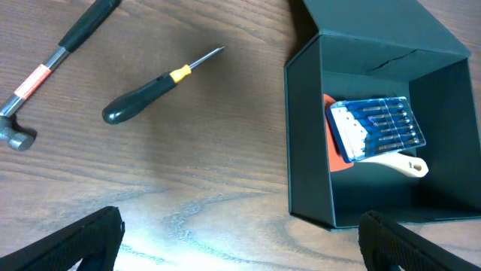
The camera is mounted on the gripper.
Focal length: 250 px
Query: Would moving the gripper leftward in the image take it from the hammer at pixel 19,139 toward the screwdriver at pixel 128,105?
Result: no
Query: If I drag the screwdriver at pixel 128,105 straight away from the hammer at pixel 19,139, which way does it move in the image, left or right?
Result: right
